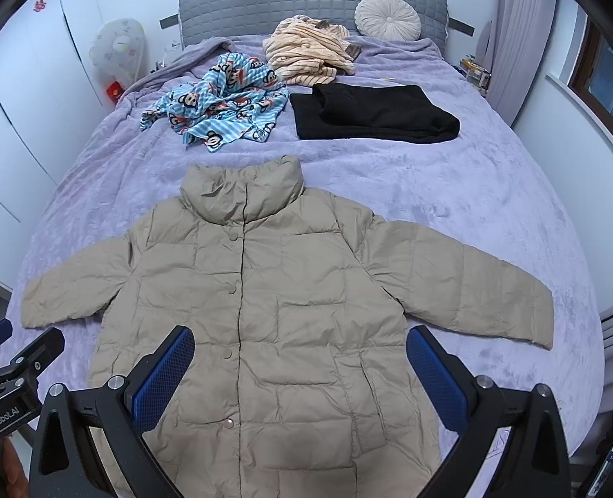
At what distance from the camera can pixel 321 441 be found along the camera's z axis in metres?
0.26

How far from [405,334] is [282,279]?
0.21m

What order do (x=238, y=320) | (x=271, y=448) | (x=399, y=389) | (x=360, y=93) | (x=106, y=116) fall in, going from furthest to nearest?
1. (x=106, y=116)
2. (x=360, y=93)
3. (x=238, y=320)
4. (x=399, y=389)
5. (x=271, y=448)

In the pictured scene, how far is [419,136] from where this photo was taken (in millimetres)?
599

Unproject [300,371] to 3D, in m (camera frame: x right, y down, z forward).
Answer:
(-0.007, 0.168, 0.317)

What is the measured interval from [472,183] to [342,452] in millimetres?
630

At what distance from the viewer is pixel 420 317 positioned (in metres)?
0.35

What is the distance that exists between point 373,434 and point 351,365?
4.31 inches

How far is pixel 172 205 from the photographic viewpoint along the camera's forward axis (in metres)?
0.44

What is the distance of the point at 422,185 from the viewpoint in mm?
509

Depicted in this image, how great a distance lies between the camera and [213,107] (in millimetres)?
623

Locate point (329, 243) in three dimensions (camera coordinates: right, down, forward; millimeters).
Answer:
(39, -10, 418)

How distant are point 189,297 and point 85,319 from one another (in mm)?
287

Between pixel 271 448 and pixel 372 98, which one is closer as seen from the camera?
pixel 271 448

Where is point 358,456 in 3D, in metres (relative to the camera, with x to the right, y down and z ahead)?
(0.073, 0.275, 0.245)

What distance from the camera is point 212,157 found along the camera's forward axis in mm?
548

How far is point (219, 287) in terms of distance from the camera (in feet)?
1.28

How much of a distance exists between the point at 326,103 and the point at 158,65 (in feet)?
5.35

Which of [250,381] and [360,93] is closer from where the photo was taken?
[250,381]

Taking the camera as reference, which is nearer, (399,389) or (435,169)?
(399,389)

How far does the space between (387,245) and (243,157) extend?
374mm

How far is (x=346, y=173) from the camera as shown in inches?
20.85

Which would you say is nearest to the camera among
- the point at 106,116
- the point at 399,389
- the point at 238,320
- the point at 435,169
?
the point at 399,389
